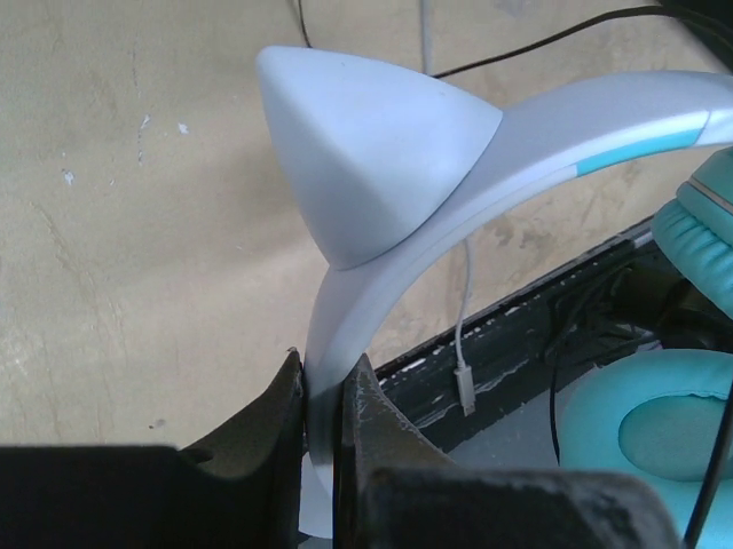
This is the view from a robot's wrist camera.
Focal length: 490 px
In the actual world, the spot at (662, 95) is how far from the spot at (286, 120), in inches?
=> 2.9 inches
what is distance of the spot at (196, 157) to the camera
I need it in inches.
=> 12.3 inches
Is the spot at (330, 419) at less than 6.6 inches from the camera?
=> yes
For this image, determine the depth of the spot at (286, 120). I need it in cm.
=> 9.9 centimeters
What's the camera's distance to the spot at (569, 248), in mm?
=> 498 millimeters
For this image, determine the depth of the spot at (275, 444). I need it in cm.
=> 7.7 centimeters
